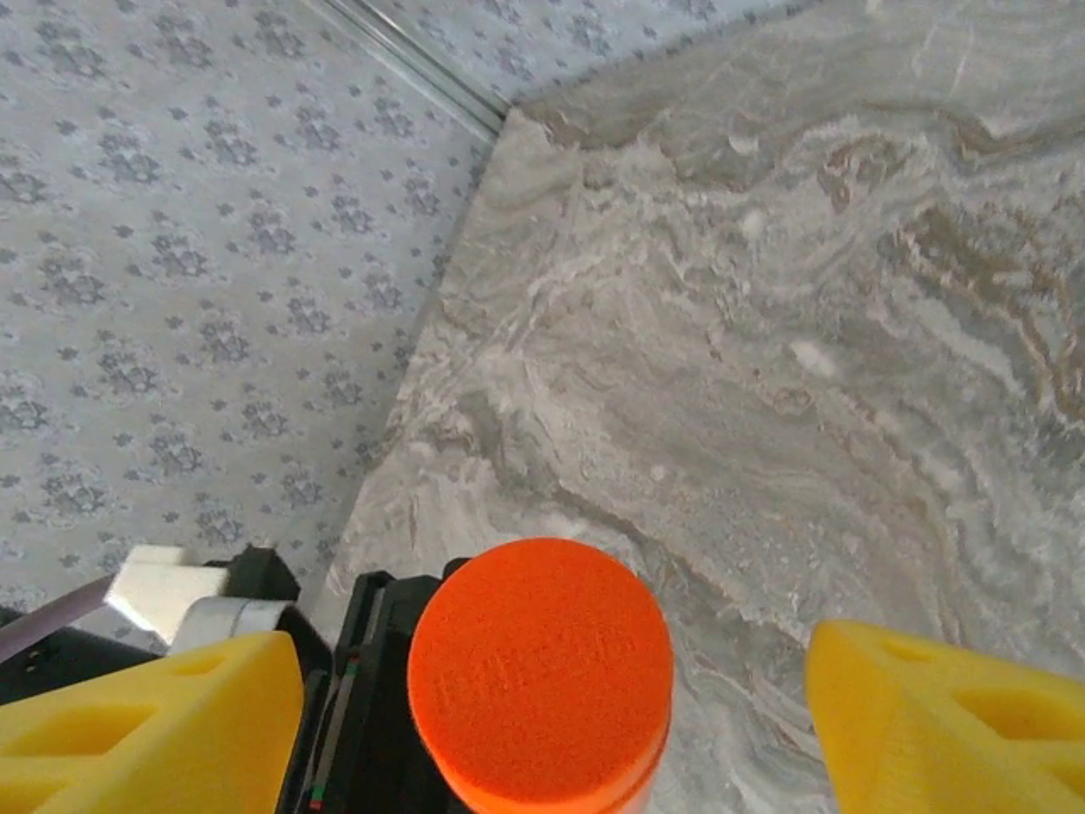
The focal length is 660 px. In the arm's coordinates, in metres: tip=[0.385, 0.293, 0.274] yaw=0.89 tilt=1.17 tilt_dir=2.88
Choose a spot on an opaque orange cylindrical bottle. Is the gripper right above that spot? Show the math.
Opaque orange cylindrical bottle: at (539, 669)
Spot straight below the gripper: (688, 685)
Error right in the picture ≈ -0.022 m
Error up in the picture ≈ 0.004 m
Picture right, in the arm's axes = (cos(yaw), sin(yaw)) = (cos(0.89), sin(0.89)) = (0.629, 0.777)
Picture up, in the arm's axes = (-sin(yaw), cos(yaw)) = (-0.777, 0.629)
Move = error right * picture right + error up * picture up = -0.022 * (0.629, 0.777) + 0.004 * (-0.777, 0.629) = (-0.017, -0.015) m
Goal = tip + move = (0.385, 0.293) + (-0.017, -0.015) = (0.368, 0.278) m
Distance to move = sqrt((-0.017)^2 + (-0.015)^2) = 0.023 m
Lined up (within 0.02 m)? 0.023 >= 0.02, so no
